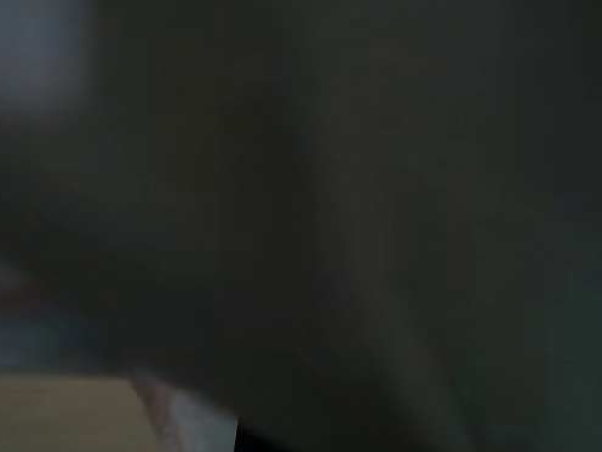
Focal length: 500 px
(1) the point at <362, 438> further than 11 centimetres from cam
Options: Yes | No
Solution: No
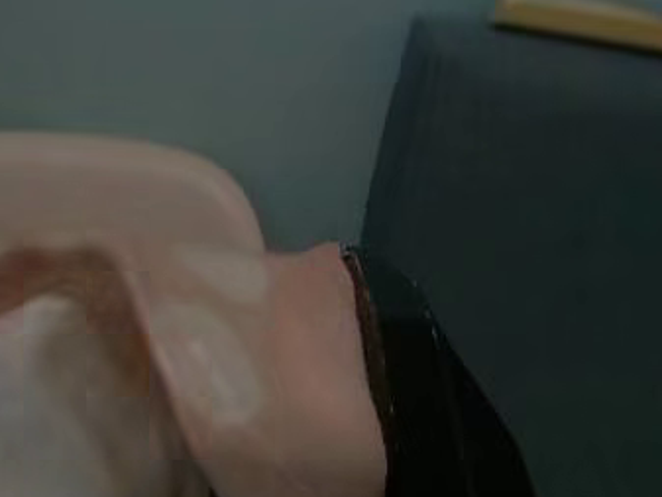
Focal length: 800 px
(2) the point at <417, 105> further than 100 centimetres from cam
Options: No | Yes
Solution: No
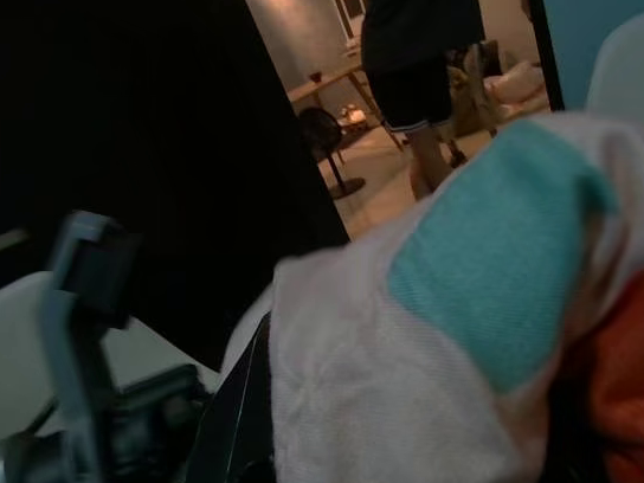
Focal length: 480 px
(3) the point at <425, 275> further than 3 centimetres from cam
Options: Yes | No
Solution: Yes
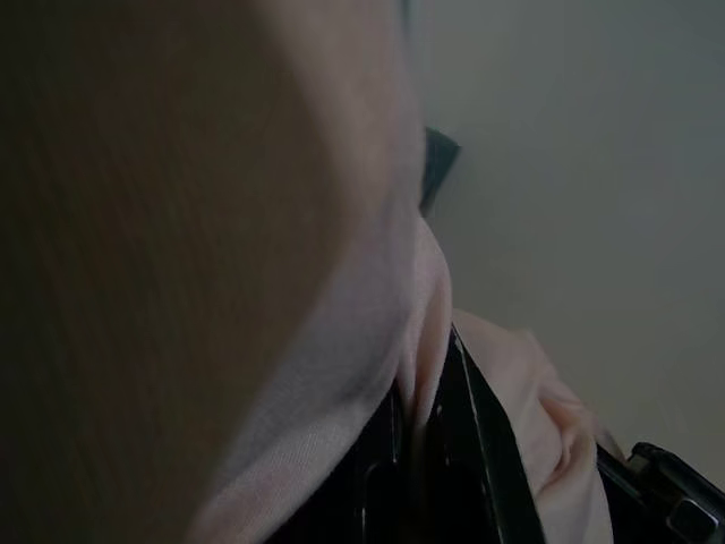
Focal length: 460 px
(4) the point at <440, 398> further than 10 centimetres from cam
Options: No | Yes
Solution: No
